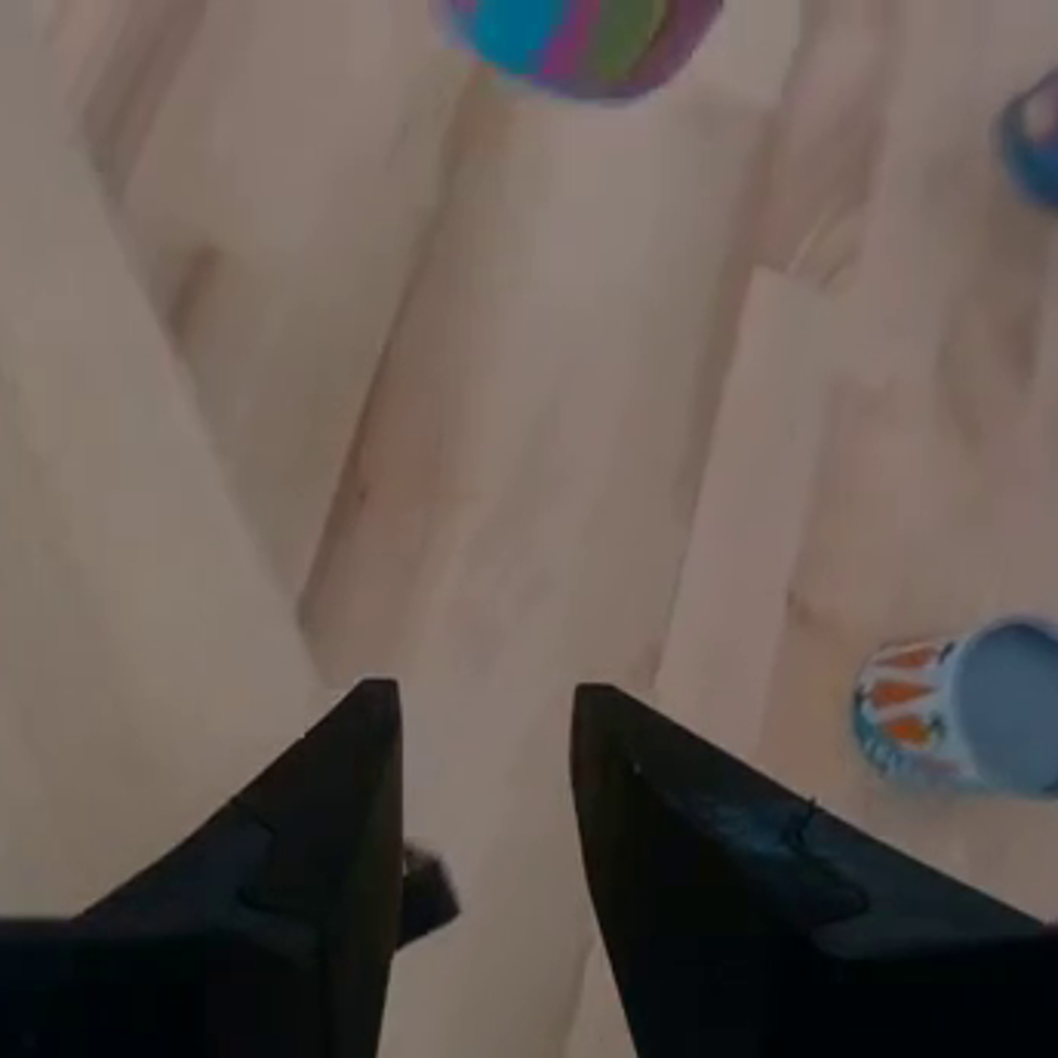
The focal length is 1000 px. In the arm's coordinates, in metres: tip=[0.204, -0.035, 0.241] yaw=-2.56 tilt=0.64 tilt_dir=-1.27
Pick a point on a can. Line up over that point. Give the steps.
Can: at (988, 702)
Where the gripper would land: (295, 802)
Gap right in the picture ≈ 0.244 m
Gap up in the picture ≈ 0.035 m
Picture right, in the arm's axes = (cos(yaw), sin(yaw)) = (cos(-2.56), sin(-2.56)) = (-0.836, -0.549)
Picture up, in the arm's axes = (-sin(yaw), cos(yaw)) = (0.549, -0.836)
Move = gap right × picture right + gap up × picture up = 0.244 × (-0.836, -0.549) + 0.035 × (0.549, -0.836) = (-0.185, -0.163) m
Goal = tip + move = (0.204, -0.035) + (-0.185, -0.163) = (0.019, -0.198) m
Distance to move = √((-0.185)² + (-0.163)²) = 0.247 m
Lined up already (within 0.02 m)? 0.247 ≥ 0.02, so no
